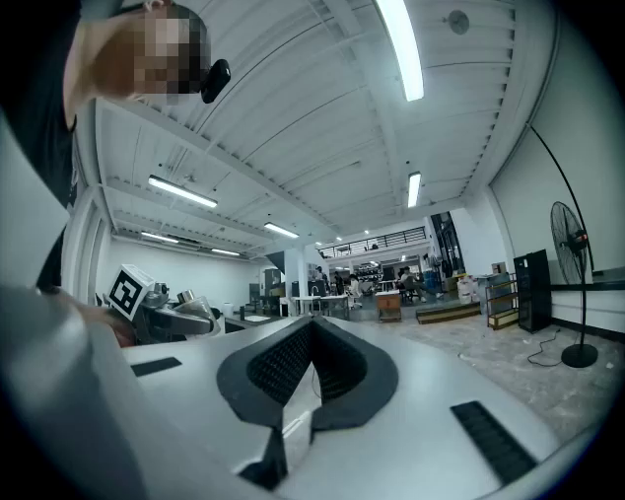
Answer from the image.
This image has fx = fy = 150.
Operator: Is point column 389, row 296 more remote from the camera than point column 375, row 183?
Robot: Yes.
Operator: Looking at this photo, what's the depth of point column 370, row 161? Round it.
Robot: I'd estimate 2.1 meters.
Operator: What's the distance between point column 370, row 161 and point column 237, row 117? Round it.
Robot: Close to 2.0 meters.
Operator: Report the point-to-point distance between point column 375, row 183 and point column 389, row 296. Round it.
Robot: About 2.8 meters apart.
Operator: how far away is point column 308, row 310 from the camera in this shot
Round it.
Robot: 5.0 meters.
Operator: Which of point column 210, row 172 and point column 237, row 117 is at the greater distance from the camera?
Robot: point column 210, row 172
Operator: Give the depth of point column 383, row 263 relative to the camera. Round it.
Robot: That's 6.9 meters.
